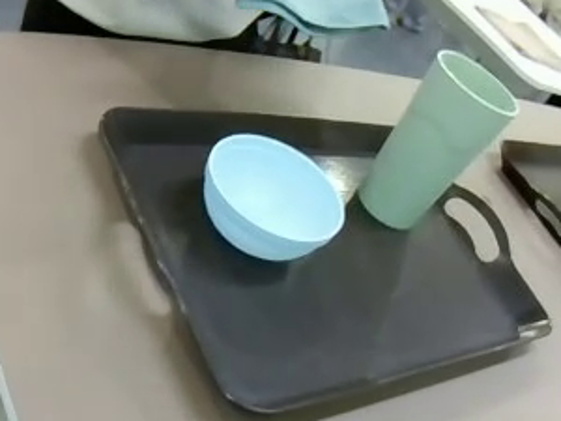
To get the pale green cup onto the bowl at pixel (x=245, y=171), is the required image direction down or up?
down
relative to the pale green cup, is the tray at pixel (x=388, y=309) down or up in the photo
down
Across the image, toward the bowl at pixel (x=245, y=171), which way does the pale green cup need to go? Left or right?
left
